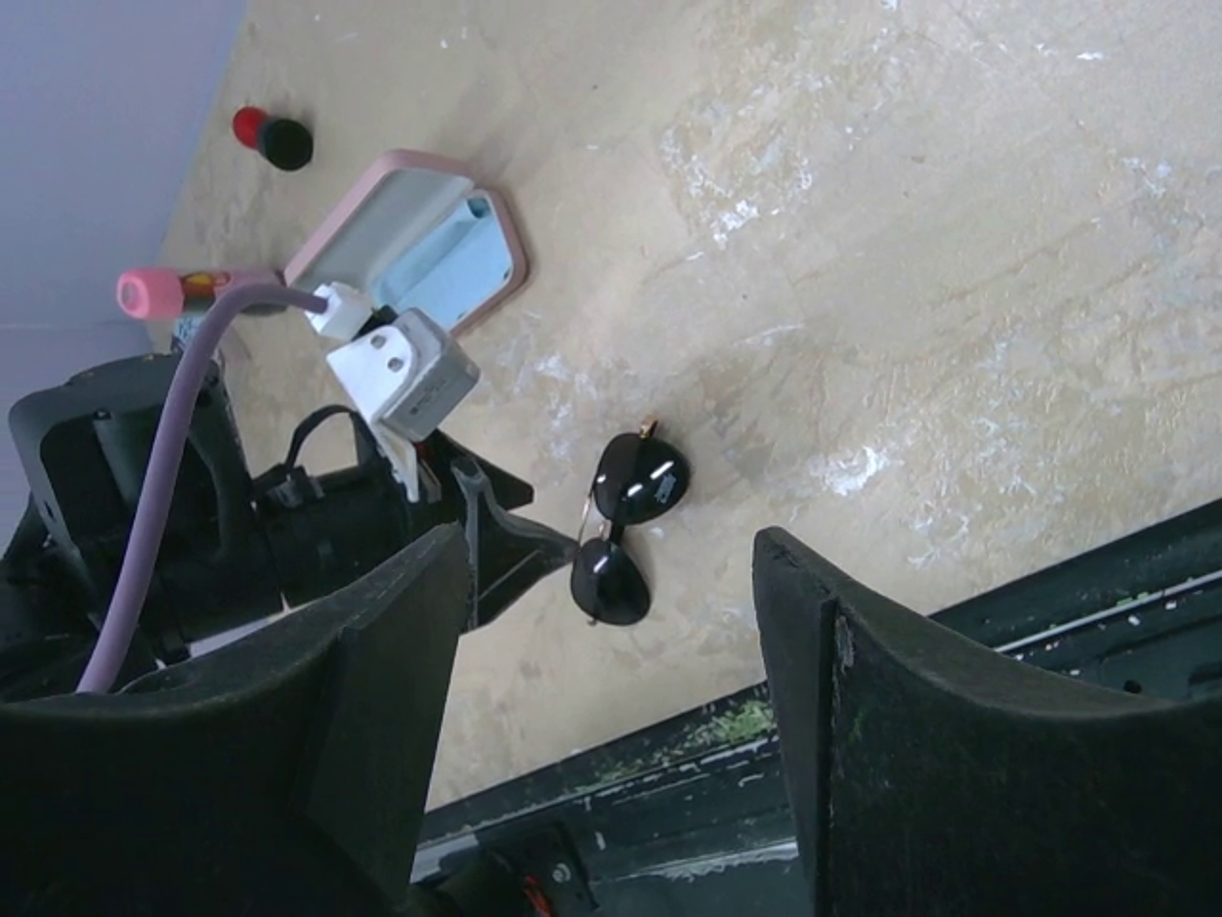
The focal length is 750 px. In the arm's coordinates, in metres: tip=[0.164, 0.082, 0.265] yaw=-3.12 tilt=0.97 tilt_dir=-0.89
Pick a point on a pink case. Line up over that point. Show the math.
Pink case: pixel (409, 195)
Where the gripper would land: (995, 424)
Error right in the image: about -0.343 m
Error up in the image: about 0.127 m
Image right, in the arm's axes = (cos(yaw), sin(yaw)) = (cos(-3.12), sin(-3.12)) = (-1.000, -0.022)
Image up, in the arm's axes = (-sin(yaw), cos(yaw)) = (0.022, -1.000)
Move = error right * image right + error up * image up = -0.343 * (-1.000, -0.022) + 0.127 * (0.022, -1.000) = (0.346, -0.119) m
Goal = tip + move = (0.164, 0.082) + (0.346, -0.119) = (0.510, -0.037) m
Distance to move = sqrt(0.346^2 + (-0.119)^2) = 0.366 m
Lined up already (within 0.02 m)? 0.366 >= 0.02, so no
